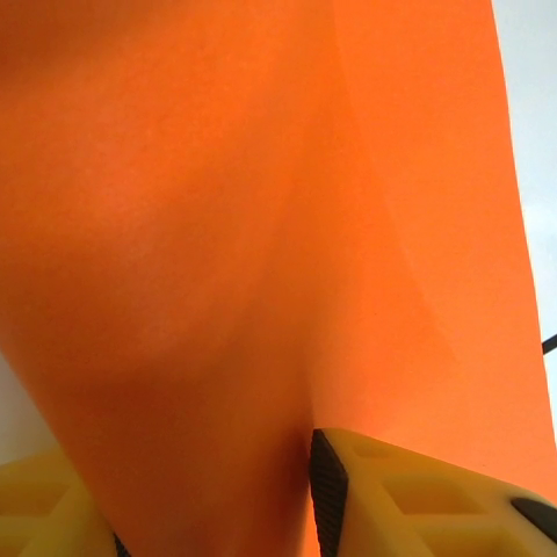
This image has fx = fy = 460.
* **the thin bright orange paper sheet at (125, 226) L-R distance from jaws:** left: 16 mm
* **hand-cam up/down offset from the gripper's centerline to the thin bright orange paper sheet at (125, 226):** up: 48 mm
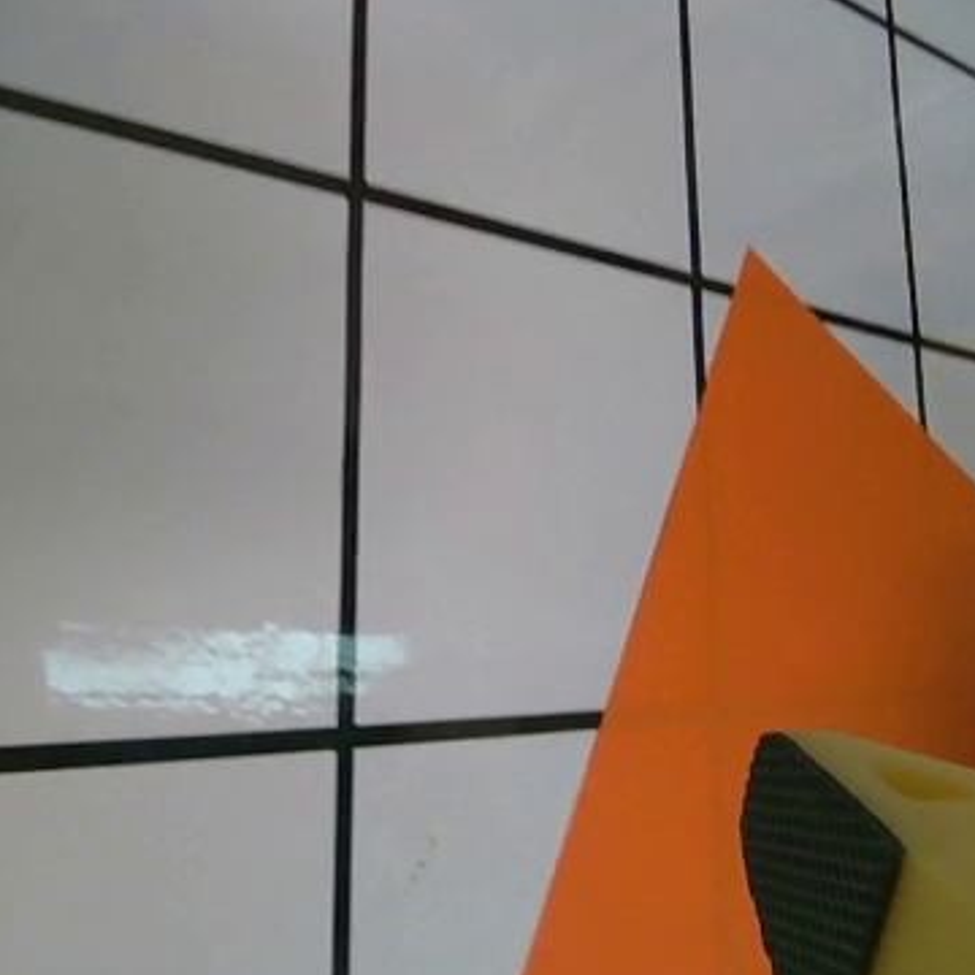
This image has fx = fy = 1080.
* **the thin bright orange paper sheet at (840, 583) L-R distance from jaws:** right: 128 mm
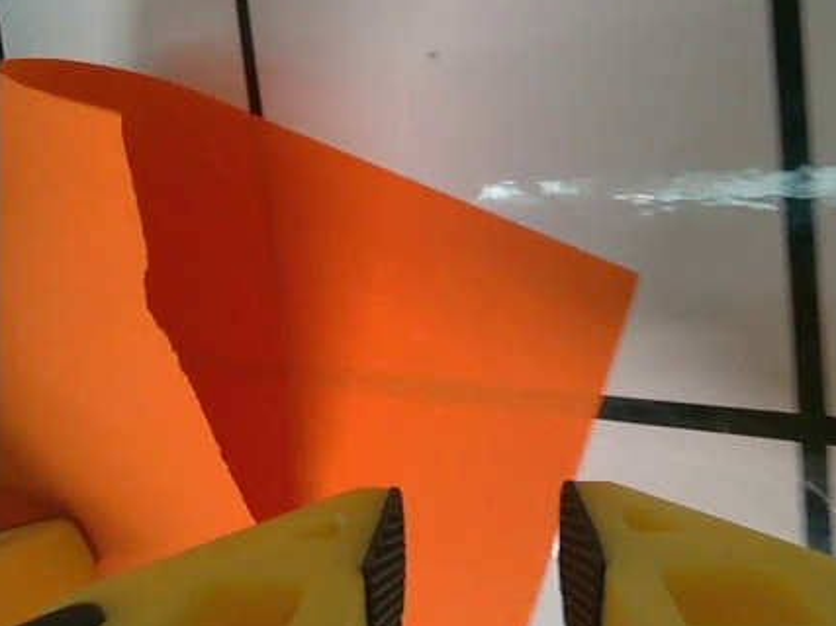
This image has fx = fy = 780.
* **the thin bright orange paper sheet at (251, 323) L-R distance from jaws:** left: 47 mm
